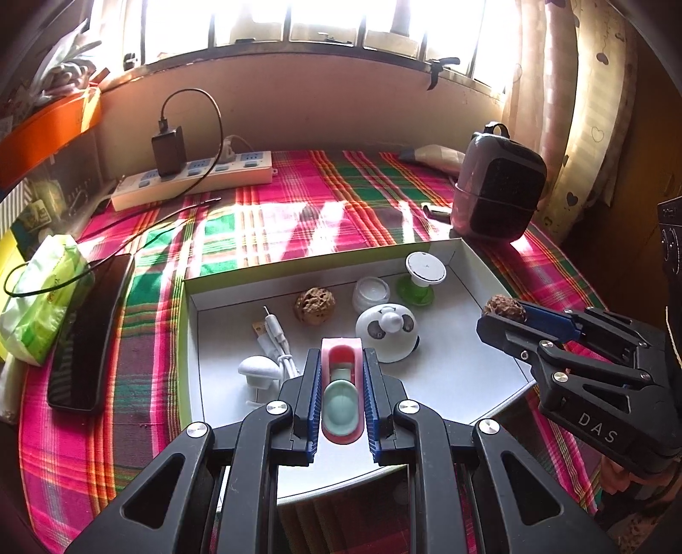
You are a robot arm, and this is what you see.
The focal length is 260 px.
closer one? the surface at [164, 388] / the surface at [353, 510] surface at [353, 510]
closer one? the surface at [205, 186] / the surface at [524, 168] surface at [524, 168]
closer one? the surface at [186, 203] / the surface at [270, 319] surface at [270, 319]
